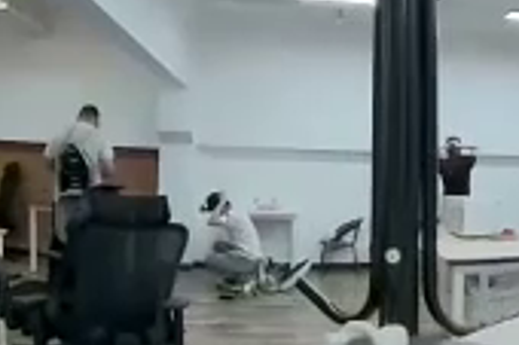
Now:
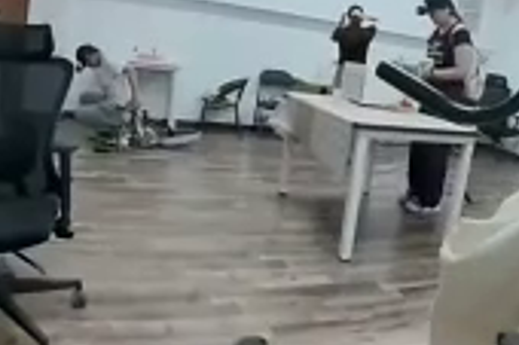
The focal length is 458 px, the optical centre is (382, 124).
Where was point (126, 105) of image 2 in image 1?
[251, 252]
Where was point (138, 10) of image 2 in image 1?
[257, 165]
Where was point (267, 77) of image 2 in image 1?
hidden
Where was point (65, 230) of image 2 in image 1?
out of view
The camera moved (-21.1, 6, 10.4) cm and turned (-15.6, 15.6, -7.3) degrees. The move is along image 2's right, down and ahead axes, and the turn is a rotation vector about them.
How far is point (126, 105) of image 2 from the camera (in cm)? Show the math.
In image 1: (251, 252)
Lens distortion: too large to triangulate
Estimated depth ~ 371.5 cm
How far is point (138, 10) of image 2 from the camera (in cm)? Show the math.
In image 1: (257, 165)
Lens distortion: too large to triangulate
Estimated depth ~ 444.3 cm
